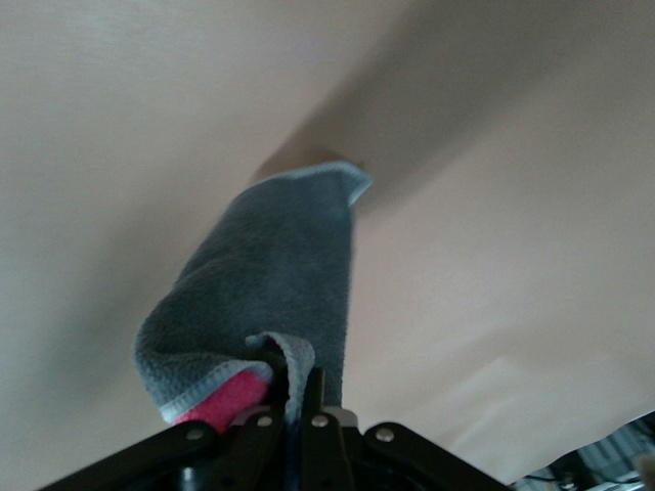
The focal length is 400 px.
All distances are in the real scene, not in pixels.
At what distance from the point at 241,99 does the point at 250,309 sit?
0.487 ft

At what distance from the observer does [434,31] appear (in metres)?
0.244

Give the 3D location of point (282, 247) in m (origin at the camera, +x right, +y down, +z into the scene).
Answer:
(-0.025, 0.000, 0.207)

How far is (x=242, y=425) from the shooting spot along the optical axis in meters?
0.117

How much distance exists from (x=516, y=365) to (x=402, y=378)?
0.139m

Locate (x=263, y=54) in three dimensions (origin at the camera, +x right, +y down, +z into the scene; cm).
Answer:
(-4.1, -11.8, 24.1)

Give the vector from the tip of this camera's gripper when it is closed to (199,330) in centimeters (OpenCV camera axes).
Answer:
(-4.1, -2.7, -0.7)

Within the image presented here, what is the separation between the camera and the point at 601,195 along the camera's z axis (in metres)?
0.334

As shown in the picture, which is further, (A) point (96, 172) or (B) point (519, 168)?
(B) point (519, 168)

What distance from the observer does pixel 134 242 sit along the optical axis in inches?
12.04

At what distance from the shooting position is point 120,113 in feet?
0.819

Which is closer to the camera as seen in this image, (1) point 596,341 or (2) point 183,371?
(2) point 183,371

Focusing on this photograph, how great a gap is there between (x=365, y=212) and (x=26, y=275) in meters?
0.274

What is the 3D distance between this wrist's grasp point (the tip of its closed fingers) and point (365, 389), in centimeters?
31.5

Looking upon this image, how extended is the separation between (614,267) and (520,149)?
0.619 ft

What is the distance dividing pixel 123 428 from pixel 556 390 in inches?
20.98

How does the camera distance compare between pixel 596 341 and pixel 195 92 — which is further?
pixel 596 341

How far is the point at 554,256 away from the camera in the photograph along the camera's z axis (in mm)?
369

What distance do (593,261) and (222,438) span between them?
1.286ft

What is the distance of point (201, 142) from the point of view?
0.877 feet

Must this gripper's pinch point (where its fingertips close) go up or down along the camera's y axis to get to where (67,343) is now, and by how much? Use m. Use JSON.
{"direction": "down", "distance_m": 0.028}

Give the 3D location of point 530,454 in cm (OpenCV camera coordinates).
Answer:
(31.6, 32.7, 61.8)

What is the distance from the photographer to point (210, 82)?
246 mm

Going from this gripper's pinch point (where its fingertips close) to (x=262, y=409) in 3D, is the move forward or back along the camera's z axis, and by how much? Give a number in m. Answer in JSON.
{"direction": "back", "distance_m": 0.036}

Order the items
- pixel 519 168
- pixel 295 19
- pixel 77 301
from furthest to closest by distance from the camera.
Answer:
pixel 77 301 > pixel 519 168 > pixel 295 19

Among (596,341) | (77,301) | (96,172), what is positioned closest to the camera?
(96,172)

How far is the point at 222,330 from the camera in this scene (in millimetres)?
161
